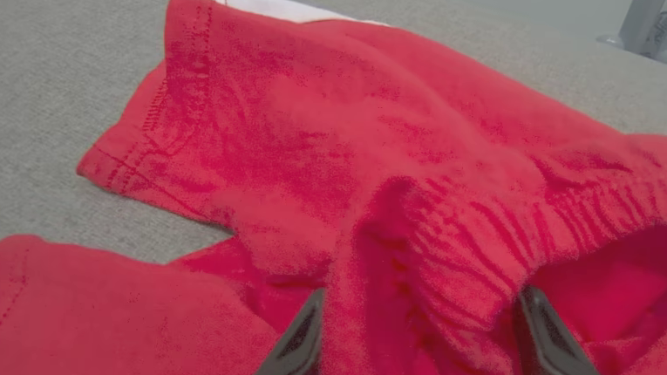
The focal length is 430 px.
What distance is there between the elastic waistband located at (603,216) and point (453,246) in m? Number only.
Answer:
0.033
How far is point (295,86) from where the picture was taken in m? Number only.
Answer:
0.166
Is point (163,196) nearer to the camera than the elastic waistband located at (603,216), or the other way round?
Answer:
elastic waistband located at (603,216)
